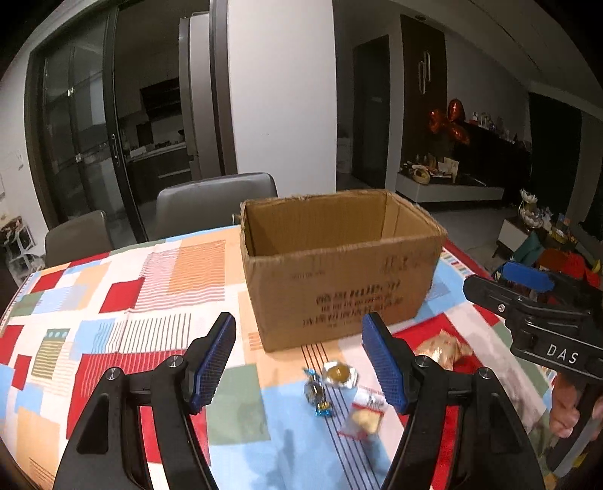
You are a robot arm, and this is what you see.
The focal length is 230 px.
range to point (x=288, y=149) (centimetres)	121
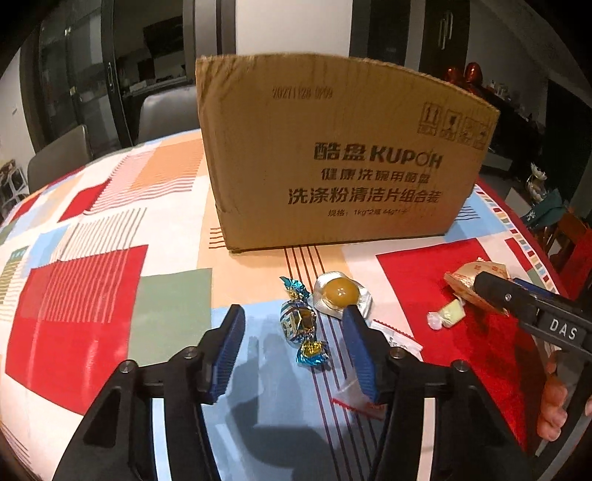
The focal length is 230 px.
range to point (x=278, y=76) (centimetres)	9
